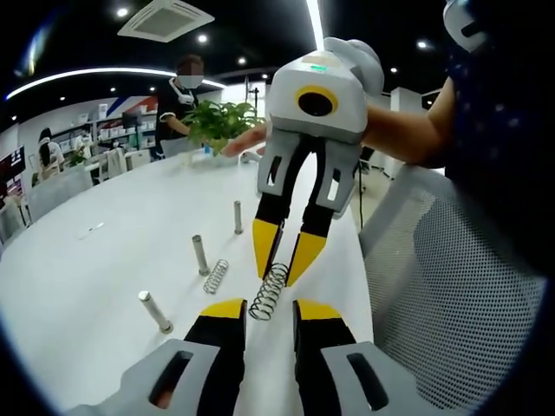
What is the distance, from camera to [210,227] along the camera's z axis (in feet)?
1.071

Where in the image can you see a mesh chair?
(451, 286)

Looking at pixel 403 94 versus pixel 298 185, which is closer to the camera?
pixel 298 185

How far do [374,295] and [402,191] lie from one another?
0.181m

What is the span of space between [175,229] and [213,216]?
8.6cm

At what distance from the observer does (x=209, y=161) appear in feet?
3.035

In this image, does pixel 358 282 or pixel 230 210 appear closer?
pixel 358 282

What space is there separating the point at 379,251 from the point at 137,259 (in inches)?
15.93

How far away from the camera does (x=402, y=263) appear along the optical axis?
8.68 inches

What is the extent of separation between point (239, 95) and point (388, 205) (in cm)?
542.6

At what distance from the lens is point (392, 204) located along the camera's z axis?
27.2 cm

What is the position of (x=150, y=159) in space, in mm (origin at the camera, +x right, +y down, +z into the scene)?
(-2125, -921, 2508)

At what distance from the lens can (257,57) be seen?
3.114 meters

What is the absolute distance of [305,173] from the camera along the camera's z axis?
70.4 cm

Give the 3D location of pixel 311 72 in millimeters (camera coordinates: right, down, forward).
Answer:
(22, -84, 83)

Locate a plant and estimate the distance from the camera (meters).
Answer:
[217, 121], 0.676 meters

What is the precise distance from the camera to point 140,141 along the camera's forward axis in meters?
2.859

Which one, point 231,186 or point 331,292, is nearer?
point 331,292

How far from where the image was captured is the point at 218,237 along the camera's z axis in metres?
0.302

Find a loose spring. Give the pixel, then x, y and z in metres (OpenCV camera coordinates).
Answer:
(216,276), at (-0.075, 0.080, 0.217)
